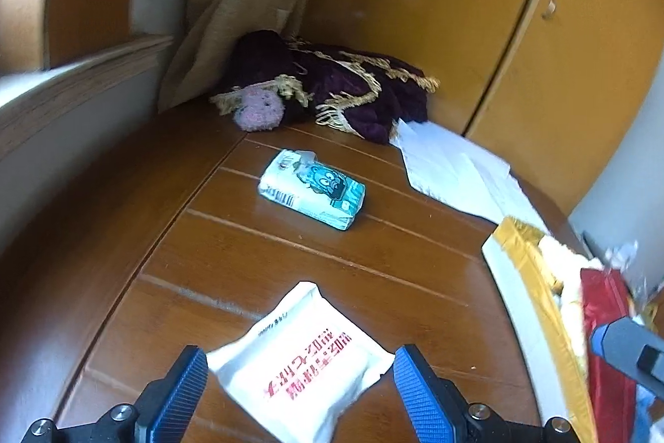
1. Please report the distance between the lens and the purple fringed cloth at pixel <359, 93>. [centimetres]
34.7 cm or so.
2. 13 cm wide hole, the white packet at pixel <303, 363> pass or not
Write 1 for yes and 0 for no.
1
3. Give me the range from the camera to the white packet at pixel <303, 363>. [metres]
Its depth is about 0.140 m.
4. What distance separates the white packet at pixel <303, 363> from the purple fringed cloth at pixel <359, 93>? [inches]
I'd say 13.6 in.
